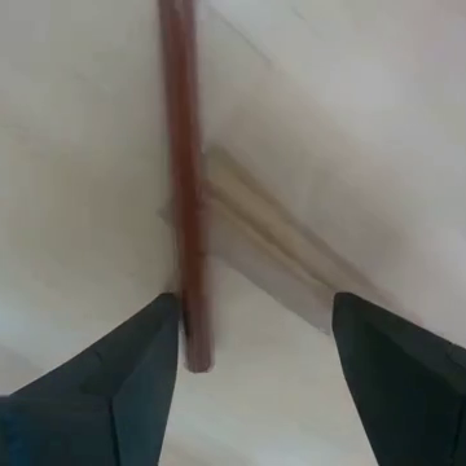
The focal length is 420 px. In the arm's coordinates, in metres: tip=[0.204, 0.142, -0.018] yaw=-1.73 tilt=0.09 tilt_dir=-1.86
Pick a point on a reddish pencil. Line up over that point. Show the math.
Reddish pencil: pixel (180, 170)
Where the gripper would land: (257, 307)
Offset right in the image ≈ -0.019 m
Offset up in the image ≈ 0.036 m
Image right, in the arm's axes = (cos(yaw), sin(yaw)) = (cos(-1.73), sin(-1.73)) = (-0.159, -0.987)
Image up, in the arm's axes = (-sin(yaw), cos(yaw)) = (0.987, -0.159)
Move = offset right × image right + offset up × image up = -0.019 × (-0.159, -0.987) + 0.036 × (0.987, -0.159) = (0.039, 0.013) m
New position = tip + move = (0.204, 0.142) + (0.039, 0.013) = (0.243, 0.155) m
Distance to move = √(0.039² + 0.013²) = 0.041 m
Lined up before moving (within 0.02 m)? 0.041 ≥ 0.02, so no
